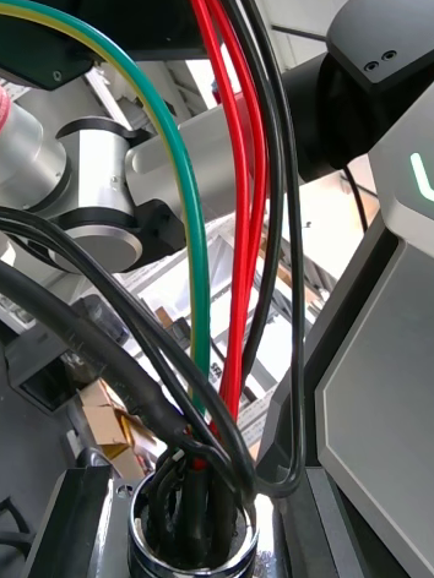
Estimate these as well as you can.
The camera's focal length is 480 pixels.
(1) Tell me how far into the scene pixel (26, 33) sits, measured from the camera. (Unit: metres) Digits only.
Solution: 0.164
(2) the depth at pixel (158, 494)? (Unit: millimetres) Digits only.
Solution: 95
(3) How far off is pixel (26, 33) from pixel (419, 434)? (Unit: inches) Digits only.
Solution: 7.9
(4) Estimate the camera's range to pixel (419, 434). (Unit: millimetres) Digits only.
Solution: 175
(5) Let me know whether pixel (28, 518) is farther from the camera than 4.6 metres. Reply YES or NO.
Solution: NO.
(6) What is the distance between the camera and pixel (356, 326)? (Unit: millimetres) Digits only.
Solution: 211
